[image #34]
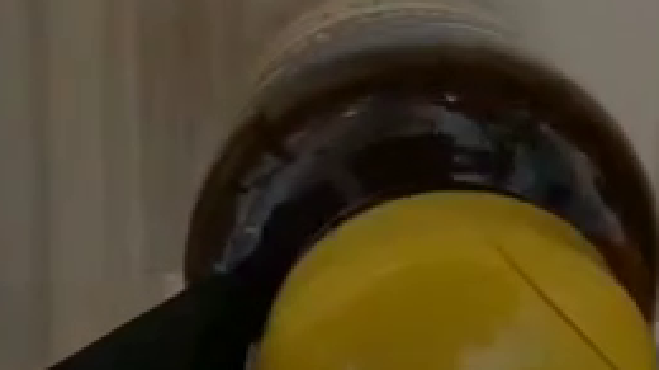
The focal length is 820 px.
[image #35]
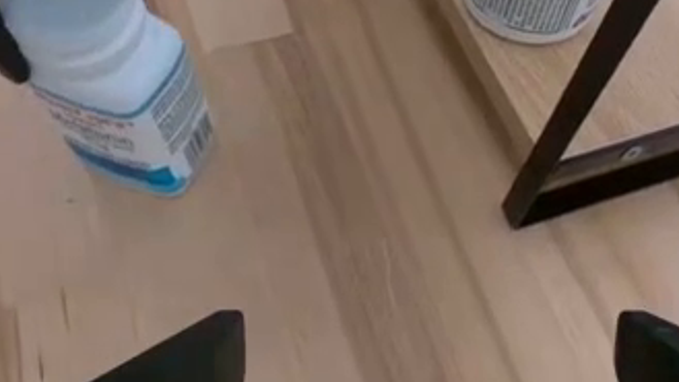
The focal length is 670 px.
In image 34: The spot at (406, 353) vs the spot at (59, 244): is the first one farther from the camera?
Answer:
no
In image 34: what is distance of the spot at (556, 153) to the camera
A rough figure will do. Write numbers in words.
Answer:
eleven centimetres
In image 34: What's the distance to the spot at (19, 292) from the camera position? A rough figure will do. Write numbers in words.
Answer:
twenty-three centimetres
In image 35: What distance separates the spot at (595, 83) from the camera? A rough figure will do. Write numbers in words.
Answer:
eighteen centimetres
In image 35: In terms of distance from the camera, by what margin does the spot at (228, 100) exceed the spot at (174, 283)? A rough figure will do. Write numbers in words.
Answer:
four centimetres
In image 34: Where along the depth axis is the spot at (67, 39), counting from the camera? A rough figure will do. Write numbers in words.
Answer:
twenty-one centimetres
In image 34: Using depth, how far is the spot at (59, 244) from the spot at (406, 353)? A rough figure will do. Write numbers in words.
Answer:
sixteen centimetres
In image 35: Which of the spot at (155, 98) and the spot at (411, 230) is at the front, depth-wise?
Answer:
the spot at (155, 98)
